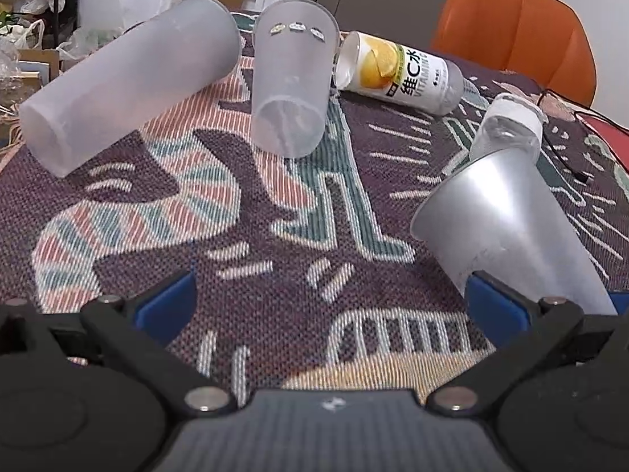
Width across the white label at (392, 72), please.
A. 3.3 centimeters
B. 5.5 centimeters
B.
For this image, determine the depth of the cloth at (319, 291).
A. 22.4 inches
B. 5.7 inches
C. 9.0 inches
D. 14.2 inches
C.
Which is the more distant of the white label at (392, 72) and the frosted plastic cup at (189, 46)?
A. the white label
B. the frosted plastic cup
A.
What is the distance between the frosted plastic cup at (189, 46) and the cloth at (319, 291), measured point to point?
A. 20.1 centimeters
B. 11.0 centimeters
A.
